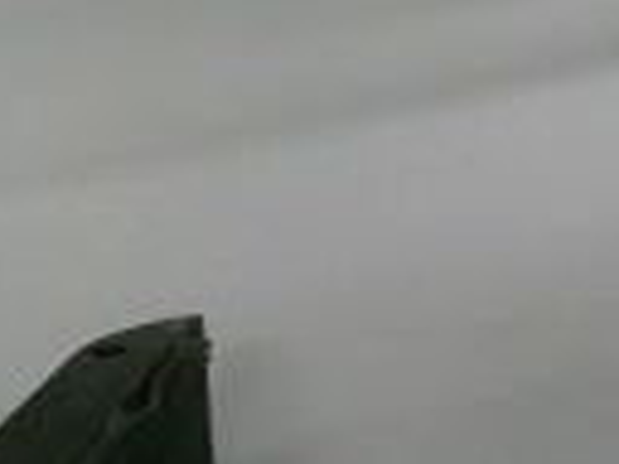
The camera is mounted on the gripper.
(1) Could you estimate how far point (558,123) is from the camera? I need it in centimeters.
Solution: It's about 13.3cm away.
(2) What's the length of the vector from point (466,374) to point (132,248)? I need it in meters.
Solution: Somewhere around 0.044m.
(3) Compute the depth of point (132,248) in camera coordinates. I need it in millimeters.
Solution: That's 131mm.
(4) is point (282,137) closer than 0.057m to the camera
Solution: No
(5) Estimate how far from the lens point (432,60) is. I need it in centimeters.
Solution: Roughly 14.2cm from the viewpoint.
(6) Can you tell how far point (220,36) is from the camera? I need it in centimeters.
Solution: Approximately 14.8cm.
